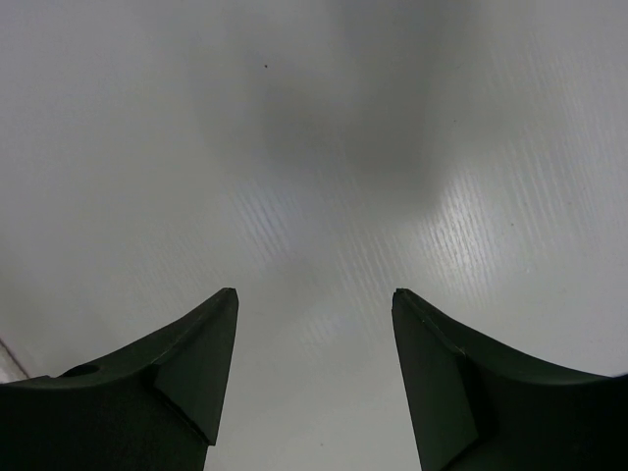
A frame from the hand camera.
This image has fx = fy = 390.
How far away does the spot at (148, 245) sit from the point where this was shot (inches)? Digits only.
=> 10.3
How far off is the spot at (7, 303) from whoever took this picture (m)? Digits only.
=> 0.310
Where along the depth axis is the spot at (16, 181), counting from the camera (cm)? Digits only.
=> 26.3
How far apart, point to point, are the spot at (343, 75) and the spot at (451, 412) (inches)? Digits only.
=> 6.6
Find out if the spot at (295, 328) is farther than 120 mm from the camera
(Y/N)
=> Y
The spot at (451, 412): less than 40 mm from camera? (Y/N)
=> N
